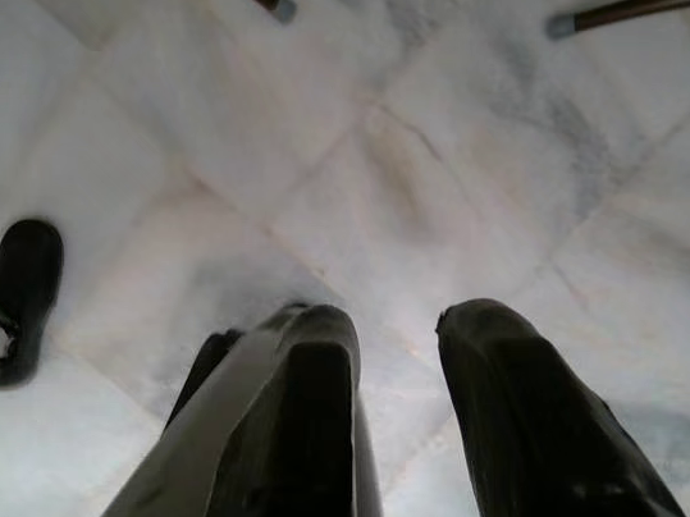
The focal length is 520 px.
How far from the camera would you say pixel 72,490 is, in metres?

approximately 0.604 metres

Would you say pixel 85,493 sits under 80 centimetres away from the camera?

yes

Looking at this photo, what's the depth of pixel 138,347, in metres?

approximately 0.607 metres

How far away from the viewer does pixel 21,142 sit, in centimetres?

approximately 57.8 centimetres

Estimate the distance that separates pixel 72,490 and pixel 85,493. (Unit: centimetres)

approximately 1.6 centimetres

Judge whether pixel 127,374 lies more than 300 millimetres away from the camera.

yes

